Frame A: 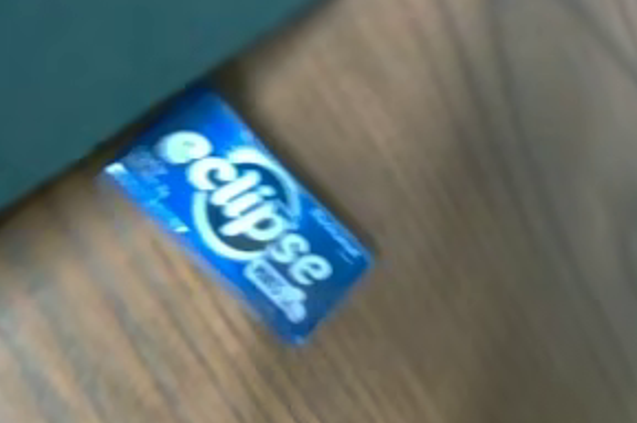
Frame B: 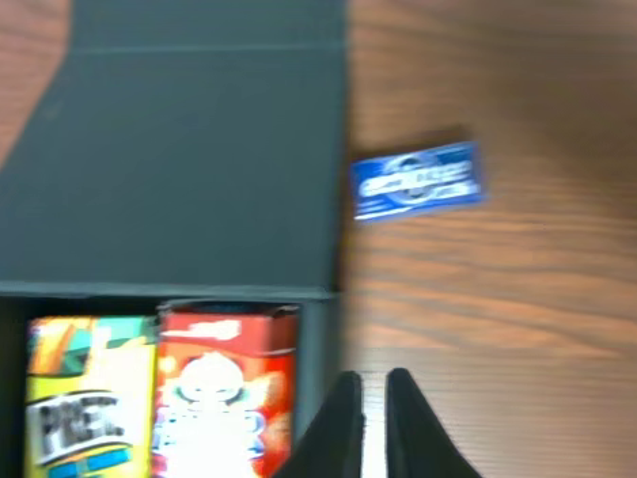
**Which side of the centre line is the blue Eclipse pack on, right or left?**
right

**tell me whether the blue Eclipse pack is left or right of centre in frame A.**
left

